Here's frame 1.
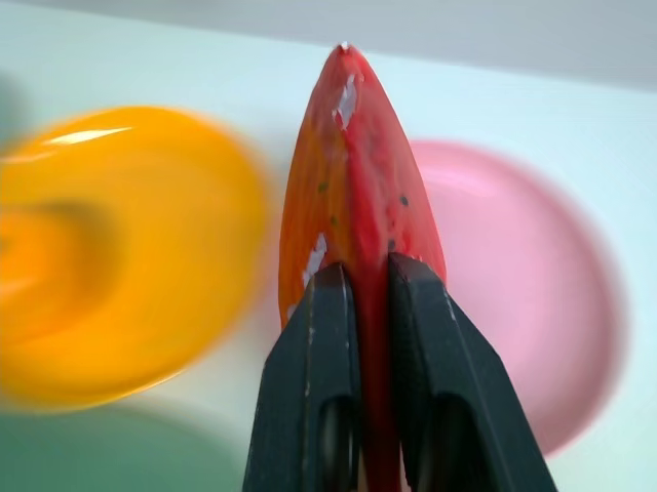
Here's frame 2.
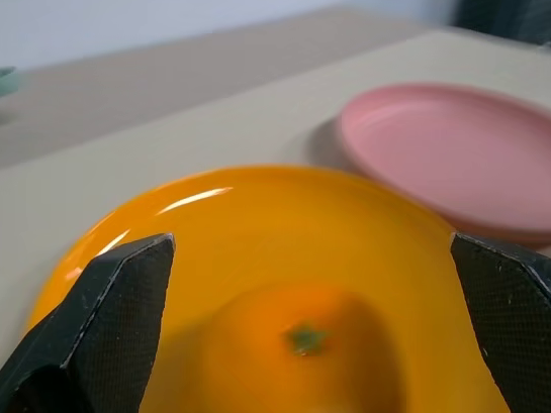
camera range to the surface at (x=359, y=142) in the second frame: 29.6 cm
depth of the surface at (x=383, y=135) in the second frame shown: 31.3 cm
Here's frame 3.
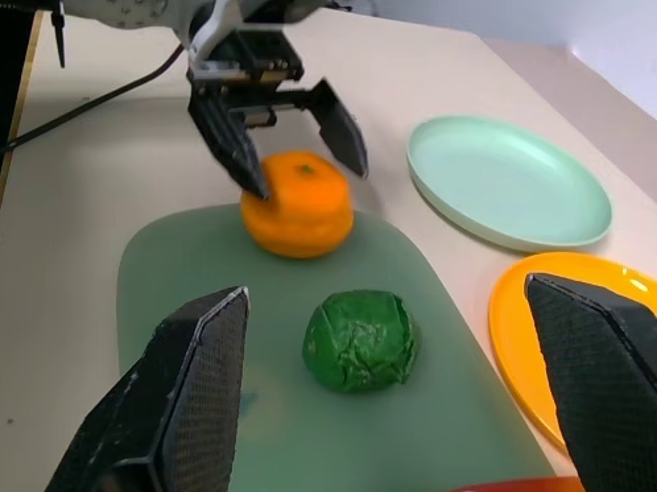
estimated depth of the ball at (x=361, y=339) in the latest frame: 26.4 cm
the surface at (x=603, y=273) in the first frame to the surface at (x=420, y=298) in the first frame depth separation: 17.4 cm
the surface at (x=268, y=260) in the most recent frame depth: 35.1 cm
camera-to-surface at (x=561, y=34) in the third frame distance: 82.0 cm
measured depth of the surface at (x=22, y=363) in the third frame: 26.4 cm
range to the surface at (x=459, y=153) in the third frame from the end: 27.2 cm
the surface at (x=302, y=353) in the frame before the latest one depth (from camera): 13.2 cm
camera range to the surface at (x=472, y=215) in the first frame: 26.6 cm
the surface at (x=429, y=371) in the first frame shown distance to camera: 6.1 cm
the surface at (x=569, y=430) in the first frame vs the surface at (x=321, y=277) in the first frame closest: the surface at (x=321, y=277) in the first frame
